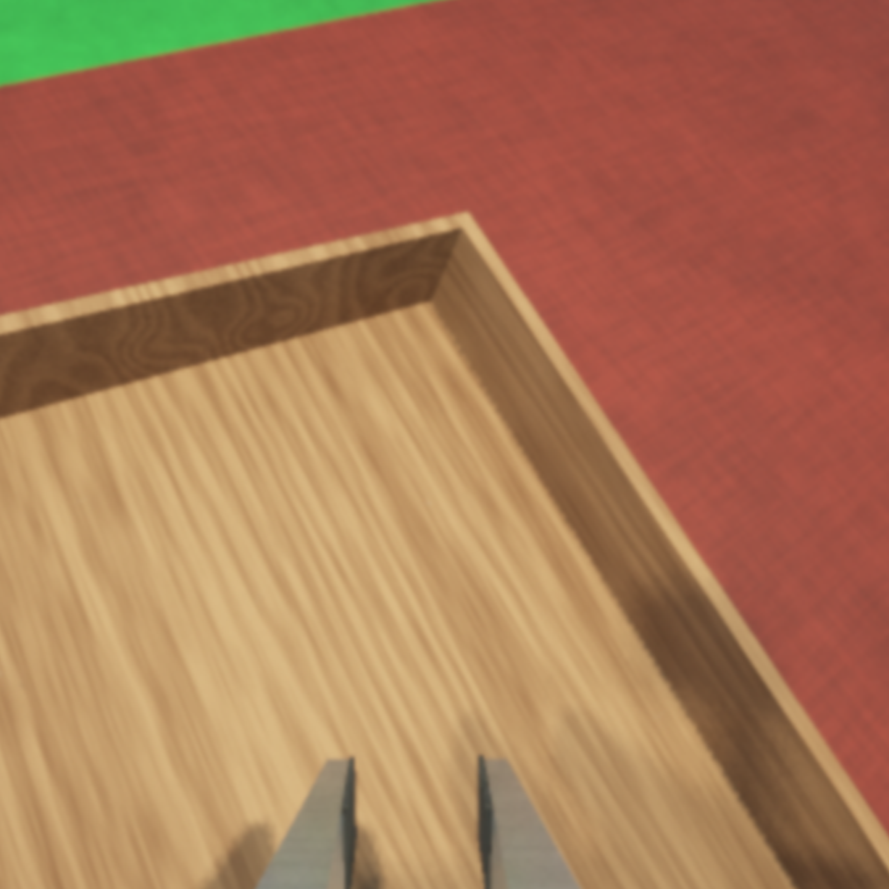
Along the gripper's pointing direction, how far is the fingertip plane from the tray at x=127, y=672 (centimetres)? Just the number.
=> 6.6
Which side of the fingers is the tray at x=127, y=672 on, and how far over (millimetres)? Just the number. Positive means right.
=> -76
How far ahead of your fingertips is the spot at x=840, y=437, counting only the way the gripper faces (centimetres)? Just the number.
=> 18.9
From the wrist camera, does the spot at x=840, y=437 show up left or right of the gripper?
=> right
